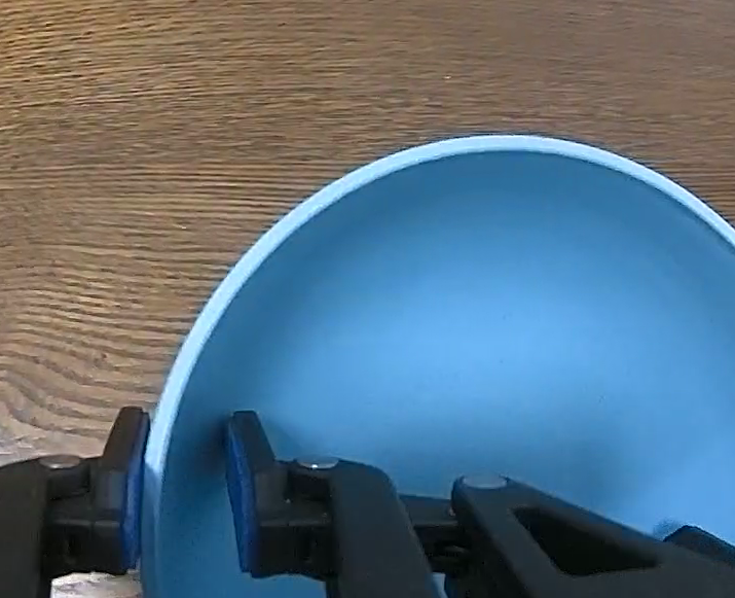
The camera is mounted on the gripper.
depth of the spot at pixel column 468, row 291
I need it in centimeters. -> 17.9
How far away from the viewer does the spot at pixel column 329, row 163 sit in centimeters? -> 25.0
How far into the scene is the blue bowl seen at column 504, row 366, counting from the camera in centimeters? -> 18.8
